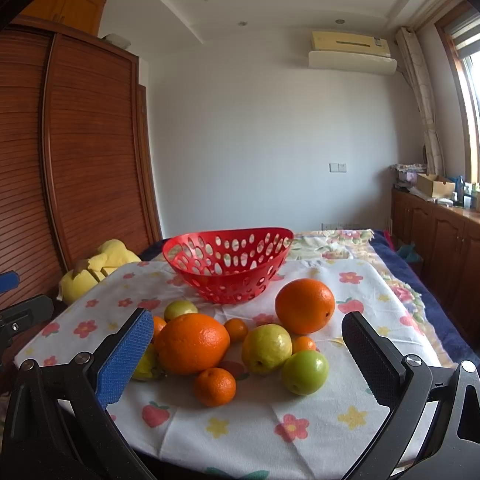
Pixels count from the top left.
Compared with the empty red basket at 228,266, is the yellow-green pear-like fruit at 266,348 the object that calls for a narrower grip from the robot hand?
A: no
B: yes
B
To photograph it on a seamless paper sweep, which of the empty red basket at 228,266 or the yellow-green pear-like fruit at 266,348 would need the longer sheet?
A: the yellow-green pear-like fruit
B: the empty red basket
B
